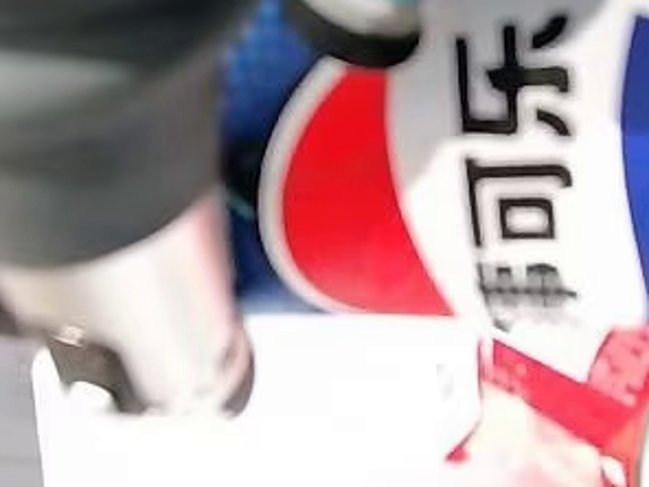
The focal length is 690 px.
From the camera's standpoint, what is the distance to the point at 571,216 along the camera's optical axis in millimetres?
75

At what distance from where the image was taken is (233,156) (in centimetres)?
8.5

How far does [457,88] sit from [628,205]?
22 millimetres

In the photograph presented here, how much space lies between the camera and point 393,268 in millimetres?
84

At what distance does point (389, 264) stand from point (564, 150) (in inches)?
0.96

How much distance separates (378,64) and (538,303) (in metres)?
0.033

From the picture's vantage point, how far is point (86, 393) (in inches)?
3.33

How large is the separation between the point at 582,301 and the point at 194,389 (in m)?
0.048

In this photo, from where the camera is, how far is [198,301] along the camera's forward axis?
8.0 centimetres

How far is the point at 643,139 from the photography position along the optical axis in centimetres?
7.0

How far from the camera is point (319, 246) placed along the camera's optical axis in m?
0.086

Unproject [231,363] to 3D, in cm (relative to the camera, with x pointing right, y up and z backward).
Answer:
(-1.2, -1.5, -9.3)

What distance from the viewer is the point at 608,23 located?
0.069 m

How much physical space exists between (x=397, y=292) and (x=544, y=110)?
28mm

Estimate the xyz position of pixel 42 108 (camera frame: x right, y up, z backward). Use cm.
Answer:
(-2.2, 1.1, -5.4)

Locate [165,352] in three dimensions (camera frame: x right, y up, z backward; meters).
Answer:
(-0.018, -0.013, -0.083)

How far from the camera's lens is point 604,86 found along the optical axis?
0.070m
